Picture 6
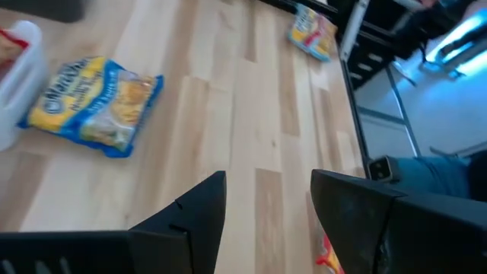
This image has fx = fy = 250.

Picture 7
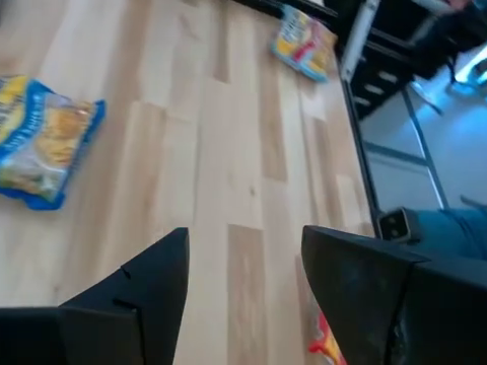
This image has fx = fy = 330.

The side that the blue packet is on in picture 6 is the left.
